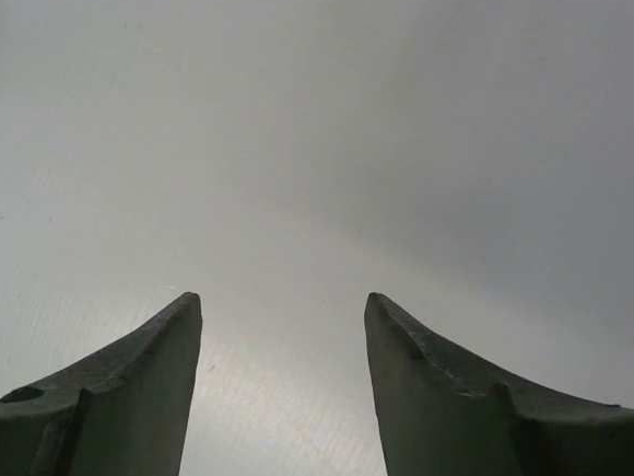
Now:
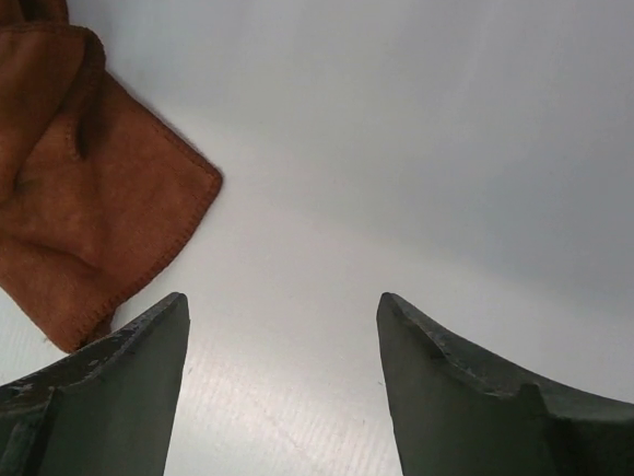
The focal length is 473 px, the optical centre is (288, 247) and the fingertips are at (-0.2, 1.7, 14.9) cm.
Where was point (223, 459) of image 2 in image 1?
[242, 461]
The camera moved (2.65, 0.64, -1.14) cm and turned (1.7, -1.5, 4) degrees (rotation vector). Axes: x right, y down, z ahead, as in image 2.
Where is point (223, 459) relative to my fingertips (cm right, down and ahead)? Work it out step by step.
Match in image 1: (242, 461)
Lens distortion: small
Without the rotation = (242, 461) rotated by (-1.7, 1.5, -4) degrees = (270, 480)
Disparity in x = 270 - 223 = 47 px
Pixels from centre = 270 - 288 = -18 px
Depth = (focal length × move right - pixels from centre × move ahead) / disparity = (473 × 2.65 - (-18) × (-1.14)) / 47 = (1253.45 - 20.52) / 47 = 1232.93 / 47 = 26.2 cm
Right of the camera = (x - centre x) × depth / focal length = (223 - 288) × 26.2 / 473 = -3.6 cm
Down from the camera = (y - centre y) × depth / focal length = (459 - 247) × 26.2 / 473 = 11.7 cm
Offset = (right, down, depth) - fingertips = (-3.6, 11.7, 26.2) - (-0.2, 1.7, 14.9) = (-3.4, 10.0, 11.3) cm
If I closed now, would that point be between the fingertips? no
